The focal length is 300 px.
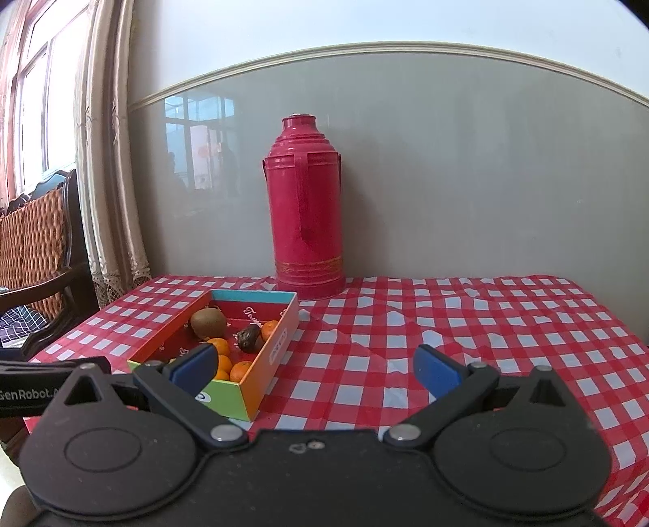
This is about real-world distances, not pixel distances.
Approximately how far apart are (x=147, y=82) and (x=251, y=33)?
0.368m

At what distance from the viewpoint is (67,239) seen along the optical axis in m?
0.739

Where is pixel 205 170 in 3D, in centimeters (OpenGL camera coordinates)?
(-28.9, 27.4, -71.9)

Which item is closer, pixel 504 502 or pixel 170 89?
pixel 504 502

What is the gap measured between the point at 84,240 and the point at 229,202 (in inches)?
21.39

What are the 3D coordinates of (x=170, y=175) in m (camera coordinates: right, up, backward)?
(-0.411, 0.280, -0.748)

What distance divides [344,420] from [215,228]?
0.619 m

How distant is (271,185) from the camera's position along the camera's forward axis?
554 mm

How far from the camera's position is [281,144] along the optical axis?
0.524m

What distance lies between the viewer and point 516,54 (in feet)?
1.450

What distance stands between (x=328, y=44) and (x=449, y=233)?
52.7 cm

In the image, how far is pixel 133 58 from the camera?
0.660 meters

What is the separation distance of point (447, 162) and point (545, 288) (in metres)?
0.360

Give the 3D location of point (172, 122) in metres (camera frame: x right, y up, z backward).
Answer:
(-0.403, 0.427, -0.696)

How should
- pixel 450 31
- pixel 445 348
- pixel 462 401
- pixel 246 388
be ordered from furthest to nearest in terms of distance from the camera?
pixel 450 31 > pixel 445 348 > pixel 246 388 > pixel 462 401

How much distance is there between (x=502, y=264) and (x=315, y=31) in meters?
0.715

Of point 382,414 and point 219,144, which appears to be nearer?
point 382,414

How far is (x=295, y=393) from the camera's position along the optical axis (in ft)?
1.126

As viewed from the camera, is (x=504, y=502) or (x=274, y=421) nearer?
(x=504, y=502)

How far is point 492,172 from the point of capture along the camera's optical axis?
1.846 ft

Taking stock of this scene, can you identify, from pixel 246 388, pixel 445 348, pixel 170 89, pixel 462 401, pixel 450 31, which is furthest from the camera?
pixel 170 89

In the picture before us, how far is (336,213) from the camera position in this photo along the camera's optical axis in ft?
1.888

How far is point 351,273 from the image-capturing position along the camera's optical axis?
71.6cm
